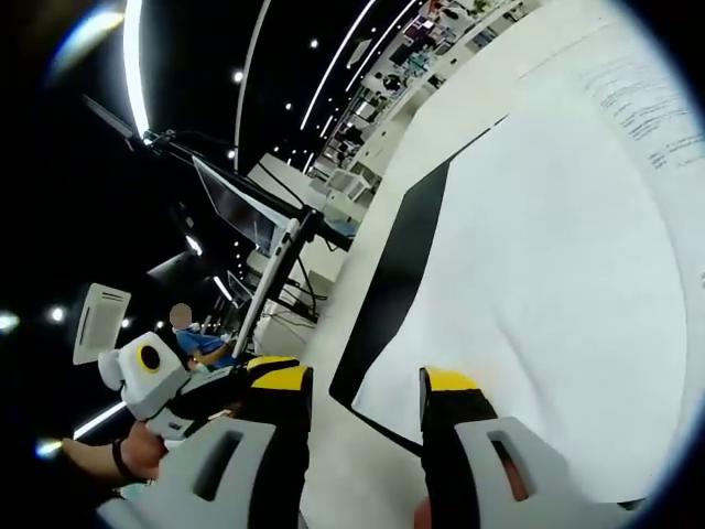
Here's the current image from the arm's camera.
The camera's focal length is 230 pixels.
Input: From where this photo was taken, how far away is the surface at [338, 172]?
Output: 2.988 meters
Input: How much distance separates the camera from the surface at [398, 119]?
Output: 2.156 meters
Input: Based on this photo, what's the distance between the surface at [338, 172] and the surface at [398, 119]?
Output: 1.141 meters
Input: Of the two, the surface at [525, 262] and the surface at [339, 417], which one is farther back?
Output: the surface at [339, 417]
